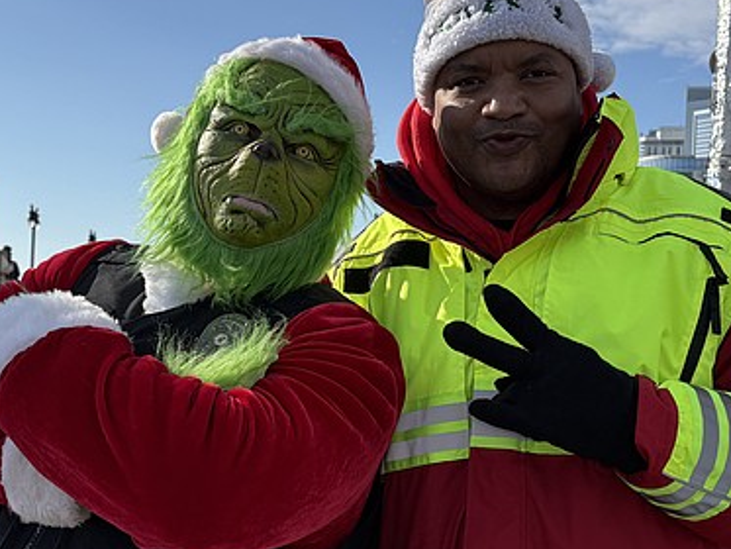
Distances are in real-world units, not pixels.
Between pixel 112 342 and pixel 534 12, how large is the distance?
82cm

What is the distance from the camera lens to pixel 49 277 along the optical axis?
5.58 feet

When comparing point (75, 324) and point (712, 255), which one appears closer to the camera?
point (75, 324)

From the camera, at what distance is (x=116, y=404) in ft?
3.97

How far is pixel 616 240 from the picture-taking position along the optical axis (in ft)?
5.28

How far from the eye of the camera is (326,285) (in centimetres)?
160

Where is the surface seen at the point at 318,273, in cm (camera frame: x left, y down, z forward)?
(7, 0, 158)

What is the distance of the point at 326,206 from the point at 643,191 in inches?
18.9

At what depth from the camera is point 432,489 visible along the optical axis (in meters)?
1.58

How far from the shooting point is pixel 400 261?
173cm

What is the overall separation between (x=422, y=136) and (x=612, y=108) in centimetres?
30

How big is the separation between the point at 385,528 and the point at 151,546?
459 millimetres

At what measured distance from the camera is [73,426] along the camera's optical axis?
1.22 meters

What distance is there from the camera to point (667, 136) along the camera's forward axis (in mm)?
77785

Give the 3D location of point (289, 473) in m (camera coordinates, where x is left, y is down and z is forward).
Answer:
(0.08, 0.22, 1.23)

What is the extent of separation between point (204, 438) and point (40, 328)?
0.24m

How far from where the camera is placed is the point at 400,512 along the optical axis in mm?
1595

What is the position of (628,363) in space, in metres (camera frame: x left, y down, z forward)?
(-0.36, 0.12, 1.56)

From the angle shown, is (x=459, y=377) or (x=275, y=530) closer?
(x=275, y=530)

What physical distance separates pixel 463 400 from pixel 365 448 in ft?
0.99

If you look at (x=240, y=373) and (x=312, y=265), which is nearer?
(x=240, y=373)
